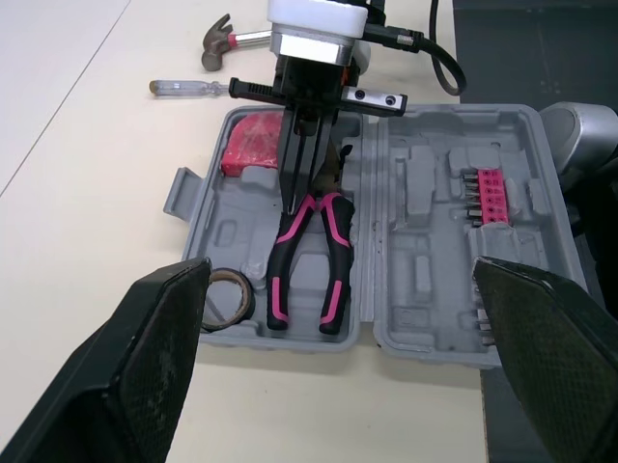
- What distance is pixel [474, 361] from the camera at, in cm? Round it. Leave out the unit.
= 20
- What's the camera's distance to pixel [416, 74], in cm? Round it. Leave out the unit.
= 35
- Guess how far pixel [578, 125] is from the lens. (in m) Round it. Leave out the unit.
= 0.31
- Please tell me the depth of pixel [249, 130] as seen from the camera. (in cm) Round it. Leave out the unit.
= 31
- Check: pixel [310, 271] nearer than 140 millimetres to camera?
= no
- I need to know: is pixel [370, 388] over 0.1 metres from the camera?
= yes
